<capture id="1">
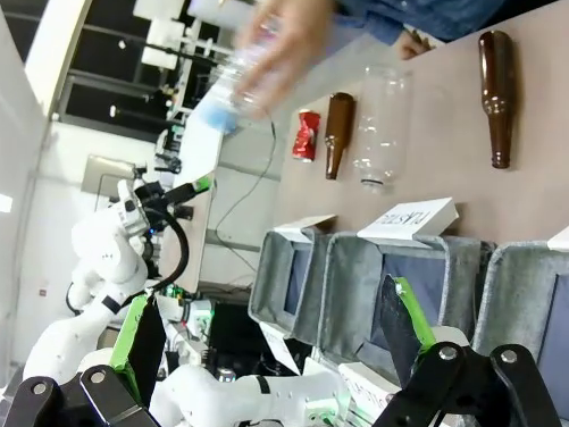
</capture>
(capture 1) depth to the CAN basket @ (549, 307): 37.3 cm
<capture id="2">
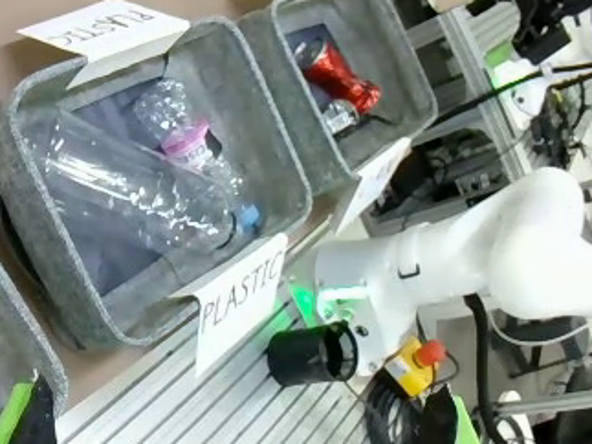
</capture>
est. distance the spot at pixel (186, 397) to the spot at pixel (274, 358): 12.2 cm
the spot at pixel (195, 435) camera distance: 60.1 cm
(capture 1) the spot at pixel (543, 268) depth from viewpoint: 37.6 cm
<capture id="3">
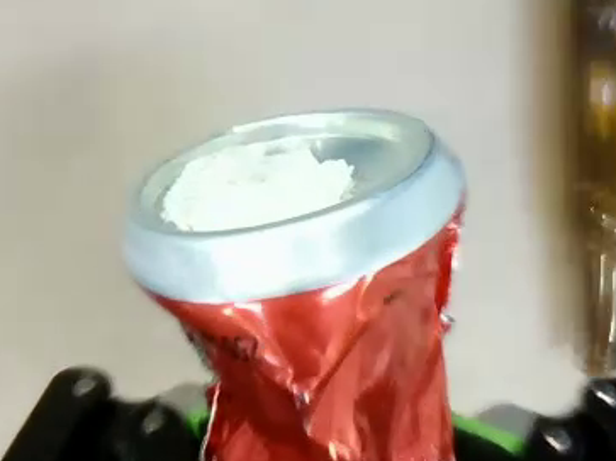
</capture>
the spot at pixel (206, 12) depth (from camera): 23.4 cm
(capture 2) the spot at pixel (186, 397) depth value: 60.6 cm
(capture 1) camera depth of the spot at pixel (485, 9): 52.8 cm
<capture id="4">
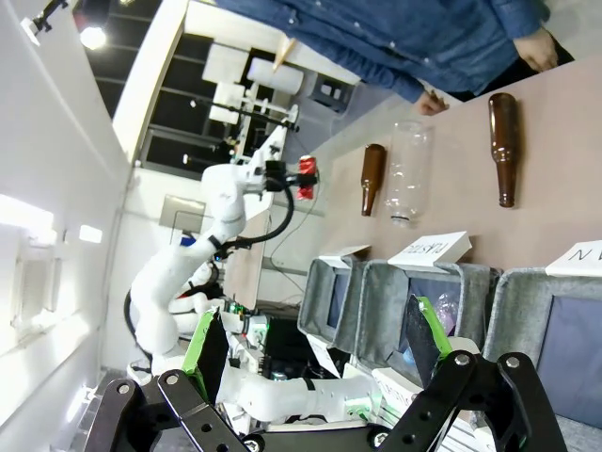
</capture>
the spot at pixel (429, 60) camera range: 58.5 cm
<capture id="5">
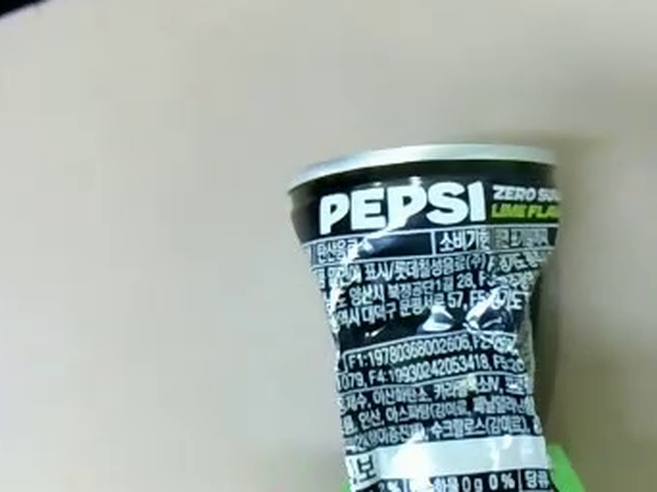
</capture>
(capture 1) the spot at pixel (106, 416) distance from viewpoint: 8.1 cm
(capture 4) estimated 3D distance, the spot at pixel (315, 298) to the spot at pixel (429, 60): 67.0 cm
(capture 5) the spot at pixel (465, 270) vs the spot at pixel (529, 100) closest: the spot at pixel (465, 270)
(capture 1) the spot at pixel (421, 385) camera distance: 8.8 cm
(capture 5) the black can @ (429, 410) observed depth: 11.5 cm
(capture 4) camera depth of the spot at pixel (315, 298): 95.0 cm
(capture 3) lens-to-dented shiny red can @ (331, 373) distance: 8.9 cm
